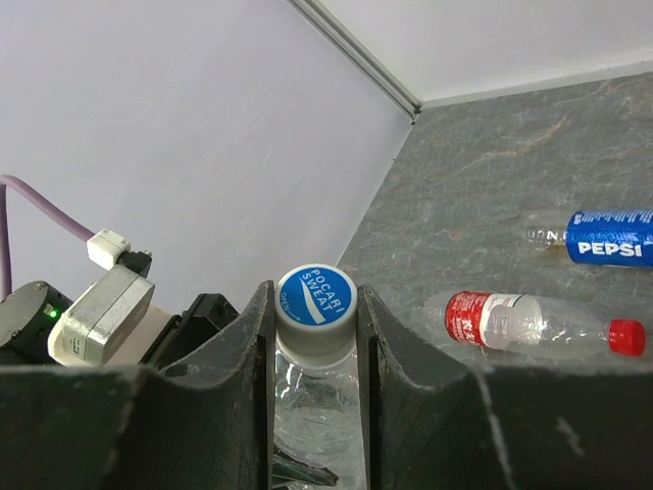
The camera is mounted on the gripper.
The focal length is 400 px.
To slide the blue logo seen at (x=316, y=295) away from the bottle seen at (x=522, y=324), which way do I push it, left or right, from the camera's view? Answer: left
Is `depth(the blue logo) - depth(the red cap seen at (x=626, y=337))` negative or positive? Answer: negative
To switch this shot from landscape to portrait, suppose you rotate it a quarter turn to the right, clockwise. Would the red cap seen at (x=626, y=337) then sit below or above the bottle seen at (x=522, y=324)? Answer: below
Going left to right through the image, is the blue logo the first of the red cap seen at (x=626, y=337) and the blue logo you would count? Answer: yes
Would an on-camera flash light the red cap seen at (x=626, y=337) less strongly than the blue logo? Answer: yes
